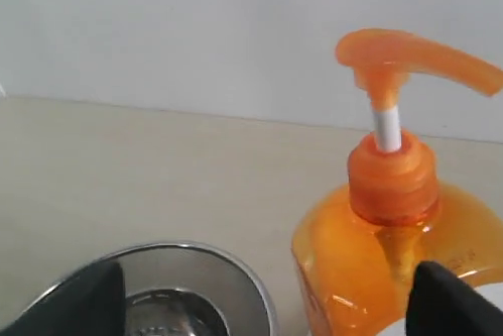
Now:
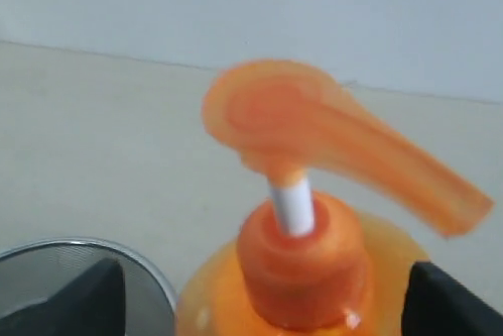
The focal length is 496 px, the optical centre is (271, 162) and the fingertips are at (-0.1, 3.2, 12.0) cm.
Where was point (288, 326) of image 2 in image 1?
[379, 219]
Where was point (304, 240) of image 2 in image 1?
[394, 154]
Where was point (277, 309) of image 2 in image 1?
[372, 205]
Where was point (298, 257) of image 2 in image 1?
[390, 166]
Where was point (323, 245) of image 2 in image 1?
[406, 158]
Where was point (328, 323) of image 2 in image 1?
[407, 220]
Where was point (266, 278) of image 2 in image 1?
[366, 182]
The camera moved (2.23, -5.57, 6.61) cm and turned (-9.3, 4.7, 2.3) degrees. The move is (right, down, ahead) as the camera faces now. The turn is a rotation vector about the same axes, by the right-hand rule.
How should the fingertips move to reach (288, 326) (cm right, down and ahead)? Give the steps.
Same point in image 1: (379, 219)
Lens distortion: small
Without the rotation = (379, 219) rotated by (9.3, -4.7, -2.3) degrees = (337, 134)
Disparity in y = 134 - 326 = -192 px
Pixels from centre = 134 - 162 = -28 px
Depth = (focal length * move down - pixels from centre * move ahead) / disparity = (496 * (-5.57) - (-28) * 6.61) / (-192) = (-2762.72 - (-185.08)) / (-192) = -2577.64 / (-192) = 13.4 cm
Right of the camera = (x - centre x) * depth / focal length = (288 - 271) * 13.4 / 496 = 0.5 cm
Down from the camera = (y - centre y) * depth / focal length = (326 - 162) * 13.4 / 496 = 4.4 cm
Offset = (right, down, depth) - fingertips = (0.5, 4.4, 13.4) - (-0.1, 3.2, 12.0) = (0.6, 1.2, 1.4) cm
Between the fingers? maybe
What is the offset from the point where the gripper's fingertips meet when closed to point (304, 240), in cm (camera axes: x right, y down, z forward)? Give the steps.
Same point in image 1: (394, 154)
Lens distortion: small
Without the rotation = (394, 154) rotated by (9.3, -4.7, -2.3) degrees = (351, 69)
Disparity in y = 69 - 240 = -171 px
Pixels from centre = 69 - 162 = -93 px
Depth = (focal length * move down - pixels from centre * move ahead) / disparity = (496 * (-5.57) - (-93) * 6.61) / (-171) = (-2762.72 - (-614.73)) / (-171) = -2147.99 / (-171) = 12.6 cm
Right of the camera = (x - centre x) * depth / focal length = (304 - 271) * 12.6 / 496 = 0.8 cm
Down from the camera = (y - centre y) * depth / focal length = (240 - 162) * 12.6 / 496 = 2.0 cm
Offset = (right, down, depth) - fingertips = (0.8, 2.0, 12.6) - (-0.1, 3.2, 12.0) = (0.9, -1.2, 0.6) cm
Between the fingers? maybe
